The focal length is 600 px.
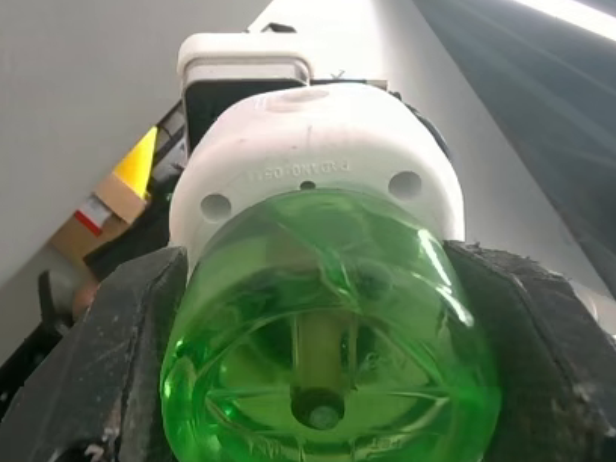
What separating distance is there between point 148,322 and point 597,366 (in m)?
0.05

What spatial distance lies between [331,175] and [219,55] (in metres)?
0.08

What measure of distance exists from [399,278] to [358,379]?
14 millimetres

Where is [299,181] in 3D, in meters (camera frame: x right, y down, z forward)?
(-0.002, -0.009, 0.105)

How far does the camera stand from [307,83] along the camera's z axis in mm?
169

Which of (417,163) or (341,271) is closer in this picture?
(341,271)

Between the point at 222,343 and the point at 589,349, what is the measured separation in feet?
0.14

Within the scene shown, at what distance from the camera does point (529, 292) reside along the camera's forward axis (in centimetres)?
7.9

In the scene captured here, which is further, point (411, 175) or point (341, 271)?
point (411, 175)

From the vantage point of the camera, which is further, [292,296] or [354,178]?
[354,178]

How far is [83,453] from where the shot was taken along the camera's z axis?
0.06m

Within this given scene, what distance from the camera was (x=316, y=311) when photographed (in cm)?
7.6

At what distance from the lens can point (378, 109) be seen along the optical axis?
4.31 inches

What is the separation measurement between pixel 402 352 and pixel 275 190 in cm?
4.0

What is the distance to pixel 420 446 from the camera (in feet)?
0.26

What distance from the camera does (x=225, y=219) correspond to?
10.5 centimetres

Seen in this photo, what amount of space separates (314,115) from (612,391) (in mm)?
64

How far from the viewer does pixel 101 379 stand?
6.4 centimetres

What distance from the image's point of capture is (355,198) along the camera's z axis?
98mm

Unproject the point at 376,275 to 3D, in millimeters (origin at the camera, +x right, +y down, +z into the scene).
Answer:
(8, 5, 76)

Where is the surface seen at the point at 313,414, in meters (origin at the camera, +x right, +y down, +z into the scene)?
(0.001, 0.024, 0.080)
